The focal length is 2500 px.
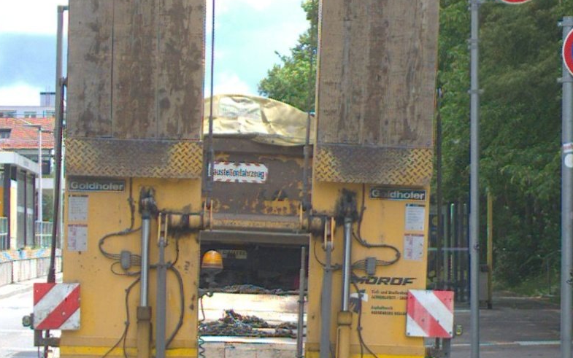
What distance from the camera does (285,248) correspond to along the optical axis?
25492mm

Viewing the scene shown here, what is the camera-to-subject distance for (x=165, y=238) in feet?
46.8

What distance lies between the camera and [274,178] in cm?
2546

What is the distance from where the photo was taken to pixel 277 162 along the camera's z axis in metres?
25.5

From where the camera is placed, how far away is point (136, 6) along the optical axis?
14199 millimetres

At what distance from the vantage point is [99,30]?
46.6ft

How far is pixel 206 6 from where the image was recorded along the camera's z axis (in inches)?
560

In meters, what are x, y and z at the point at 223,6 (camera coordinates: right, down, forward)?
(-0.36, -0.97, 14.22)

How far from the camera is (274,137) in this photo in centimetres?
2548

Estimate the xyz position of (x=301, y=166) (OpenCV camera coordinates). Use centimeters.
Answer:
(15, -13, 2555)

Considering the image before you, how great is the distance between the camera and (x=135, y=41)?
14.2 metres
